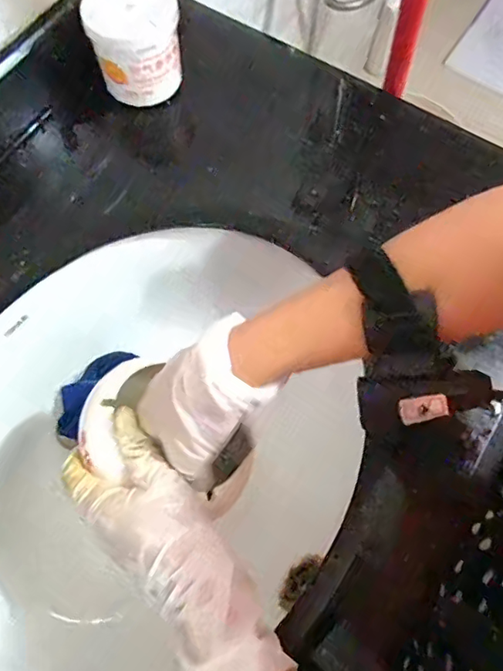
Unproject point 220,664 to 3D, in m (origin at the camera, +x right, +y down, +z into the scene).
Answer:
(-0.015, 0.162, 0.270)

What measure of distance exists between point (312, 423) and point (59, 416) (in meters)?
0.270

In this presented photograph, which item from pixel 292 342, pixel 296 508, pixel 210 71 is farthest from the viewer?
pixel 296 508

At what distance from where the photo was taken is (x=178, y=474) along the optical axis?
34.4 cm

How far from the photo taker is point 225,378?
11.69 inches

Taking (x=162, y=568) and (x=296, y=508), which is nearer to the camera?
(x=162, y=568)

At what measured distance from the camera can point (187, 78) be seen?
52.5 cm

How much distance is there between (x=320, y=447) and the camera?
605 mm

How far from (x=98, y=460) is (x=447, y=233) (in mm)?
255

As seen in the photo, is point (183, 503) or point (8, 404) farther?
point (8, 404)

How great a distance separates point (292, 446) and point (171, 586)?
1.043ft

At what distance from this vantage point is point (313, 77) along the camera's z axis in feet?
1.699

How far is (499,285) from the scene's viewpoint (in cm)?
27.0

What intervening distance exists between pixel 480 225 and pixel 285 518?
42.1 cm

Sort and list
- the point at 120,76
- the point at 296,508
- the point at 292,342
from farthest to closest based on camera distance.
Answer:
the point at 296,508, the point at 120,76, the point at 292,342

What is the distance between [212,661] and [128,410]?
6.14 inches

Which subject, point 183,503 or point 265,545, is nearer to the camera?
point 183,503

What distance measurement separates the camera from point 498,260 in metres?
0.262

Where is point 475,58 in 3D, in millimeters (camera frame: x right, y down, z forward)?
(593, -735, 1428)

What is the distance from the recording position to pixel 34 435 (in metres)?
0.520

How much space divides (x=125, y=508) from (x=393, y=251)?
0.716ft

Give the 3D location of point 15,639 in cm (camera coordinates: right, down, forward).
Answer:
(-18.4, 23.7, 42.3)

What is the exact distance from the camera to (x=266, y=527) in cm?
58.3
